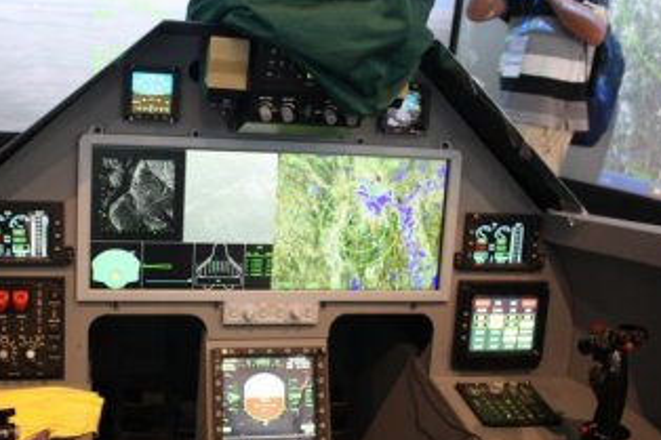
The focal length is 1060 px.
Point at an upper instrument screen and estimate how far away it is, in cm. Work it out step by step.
Position in the image: (259, 220)
Edges: (78, 215), (445, 224)
Size in pixels = √((445 - 78)² + (224 - 215)²) = 367 px
True size ≈ 58.8 cm
Distance = focal length × true size / size in pixels = 1060 × 58.8 / 367 = 169.8 cm
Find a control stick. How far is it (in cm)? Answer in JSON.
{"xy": [607, 409], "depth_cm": 145.3}
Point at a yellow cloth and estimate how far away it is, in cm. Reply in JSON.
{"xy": [26, 409], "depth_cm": 158.1}
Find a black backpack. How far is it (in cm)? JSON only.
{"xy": [601, 76], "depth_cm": 214.3}
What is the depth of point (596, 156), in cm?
236.9
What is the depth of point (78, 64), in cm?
265.5
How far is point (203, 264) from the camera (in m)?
1.700
